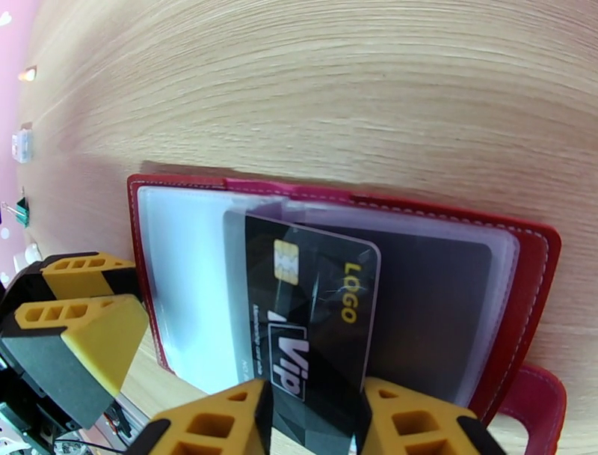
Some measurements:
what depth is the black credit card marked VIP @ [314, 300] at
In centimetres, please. 7.9 centimetres.
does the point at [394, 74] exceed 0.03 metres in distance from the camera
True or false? True.
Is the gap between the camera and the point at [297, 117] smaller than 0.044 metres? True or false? False.
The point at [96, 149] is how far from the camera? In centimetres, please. 14.6 centimetres.
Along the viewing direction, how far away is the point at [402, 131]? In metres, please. 0.073 metres.
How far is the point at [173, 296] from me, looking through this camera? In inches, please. 4.8 inches.
